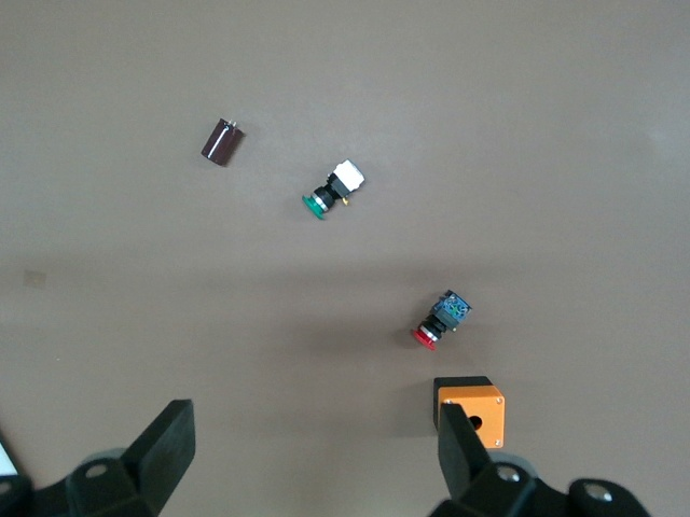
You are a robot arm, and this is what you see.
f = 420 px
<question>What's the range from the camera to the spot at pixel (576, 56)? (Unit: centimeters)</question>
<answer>51.9 cm</answer>
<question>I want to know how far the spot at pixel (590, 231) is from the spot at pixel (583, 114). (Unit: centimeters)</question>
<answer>15.1 cm</answer>
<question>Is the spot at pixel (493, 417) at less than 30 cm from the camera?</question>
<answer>no</answer>
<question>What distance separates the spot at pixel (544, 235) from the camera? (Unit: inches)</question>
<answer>21.7 in</answer>
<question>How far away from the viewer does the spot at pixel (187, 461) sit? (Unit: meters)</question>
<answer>0.144 m</answer>
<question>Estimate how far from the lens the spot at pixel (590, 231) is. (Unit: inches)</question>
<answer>21.7 in</answer>
